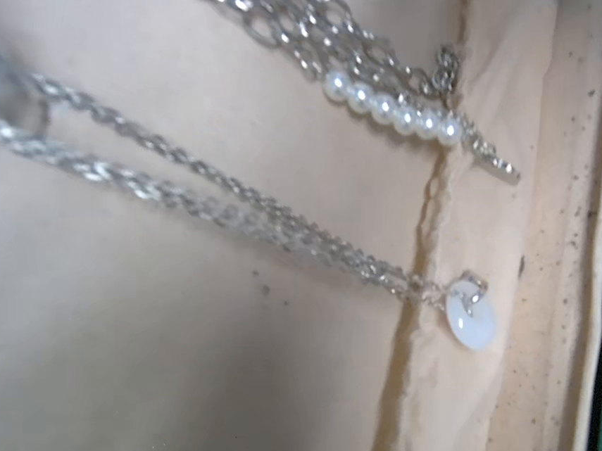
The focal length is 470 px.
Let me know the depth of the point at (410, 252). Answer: roughly 11.5 cm
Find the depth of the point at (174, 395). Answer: roughly 8.1 cm
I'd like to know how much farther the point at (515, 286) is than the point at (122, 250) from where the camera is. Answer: roughly 5.5 cm
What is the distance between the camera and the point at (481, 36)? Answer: roughly 13.0 cm
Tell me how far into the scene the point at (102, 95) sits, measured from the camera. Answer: roughly 7.9 cm
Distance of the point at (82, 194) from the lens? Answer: roughly 7.6 cm
